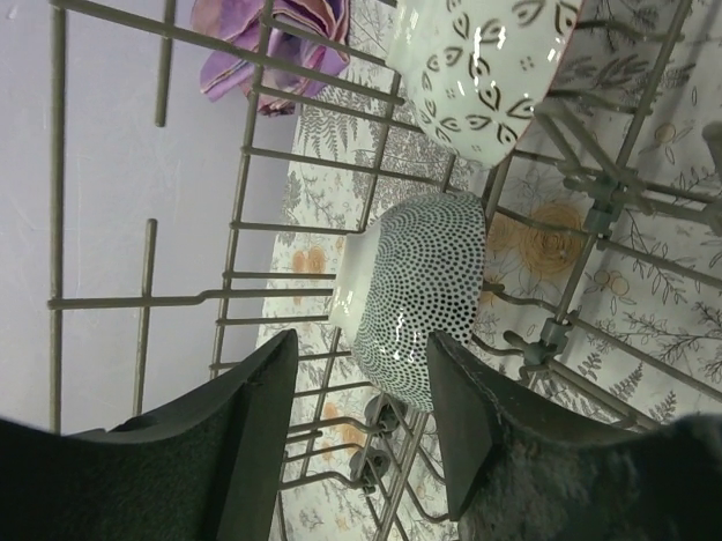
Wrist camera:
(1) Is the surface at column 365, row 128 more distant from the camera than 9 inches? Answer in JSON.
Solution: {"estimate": true}
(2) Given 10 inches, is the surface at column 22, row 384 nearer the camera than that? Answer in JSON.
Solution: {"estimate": false}
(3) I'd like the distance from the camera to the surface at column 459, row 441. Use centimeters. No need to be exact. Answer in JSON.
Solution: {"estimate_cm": 10}
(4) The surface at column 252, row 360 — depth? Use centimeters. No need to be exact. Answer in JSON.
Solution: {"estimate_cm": 11}
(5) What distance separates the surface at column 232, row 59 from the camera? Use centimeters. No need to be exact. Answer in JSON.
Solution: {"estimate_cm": 48}
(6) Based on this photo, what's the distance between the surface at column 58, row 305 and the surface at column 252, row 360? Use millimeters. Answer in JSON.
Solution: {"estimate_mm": 136}
